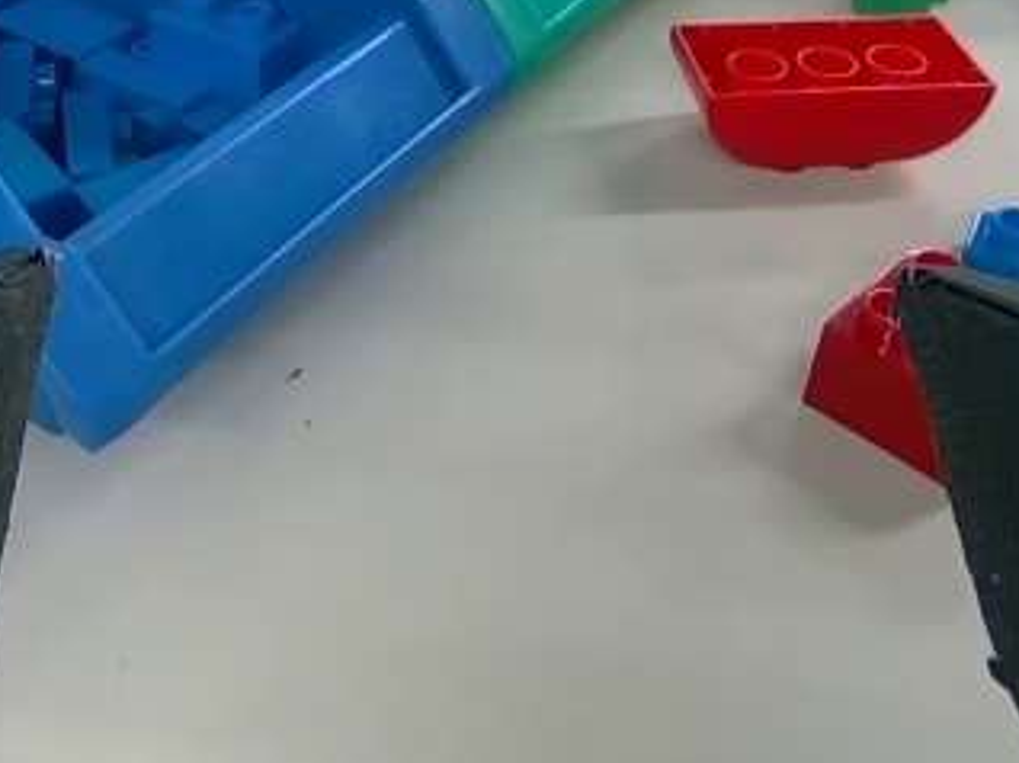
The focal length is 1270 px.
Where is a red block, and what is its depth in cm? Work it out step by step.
Location: (831, 88)
Endpoints: (695, 99), (996, 88)
Size in pixels = sqrt((996 - 695)^2 + (99 - 88)^2) = 301 px
True size ≈ 6.3 cm
Depth = focal length * true size / size in pixels = 1270 * 6.3 / 301 = 26.6 cm
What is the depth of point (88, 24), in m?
0.305
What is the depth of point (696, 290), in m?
0.248
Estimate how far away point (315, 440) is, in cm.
22.0
